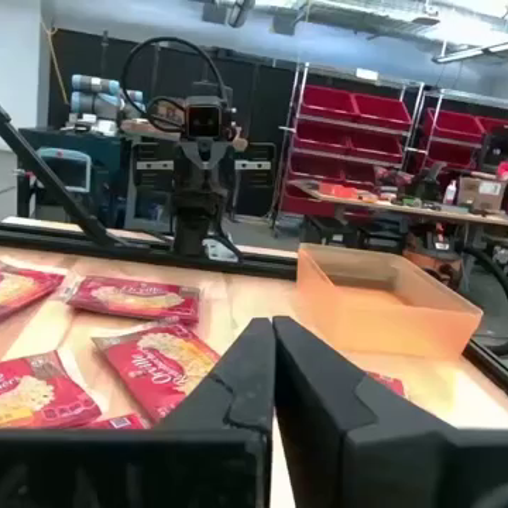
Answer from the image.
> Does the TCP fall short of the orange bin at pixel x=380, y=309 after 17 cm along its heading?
Yes.
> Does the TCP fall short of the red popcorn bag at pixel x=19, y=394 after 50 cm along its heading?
No.
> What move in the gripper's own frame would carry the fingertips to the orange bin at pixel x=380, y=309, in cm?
Move 16.8 cm right, 18.5 cm down and 37.0 cm forward.
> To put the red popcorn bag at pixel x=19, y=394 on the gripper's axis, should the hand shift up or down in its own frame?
The gripper should go down.
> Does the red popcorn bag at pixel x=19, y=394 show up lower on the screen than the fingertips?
Yes.
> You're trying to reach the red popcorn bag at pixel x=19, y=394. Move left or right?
Left.
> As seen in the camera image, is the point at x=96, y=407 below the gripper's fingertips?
Yes.
